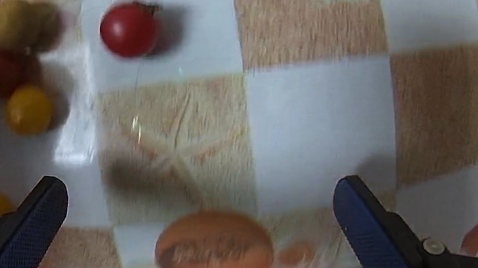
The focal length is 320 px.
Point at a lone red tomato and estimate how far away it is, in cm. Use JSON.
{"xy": [129, 29], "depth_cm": 11.1}
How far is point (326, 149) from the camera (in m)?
0.126
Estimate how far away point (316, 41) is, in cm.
12.5
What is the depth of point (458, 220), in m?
0.120
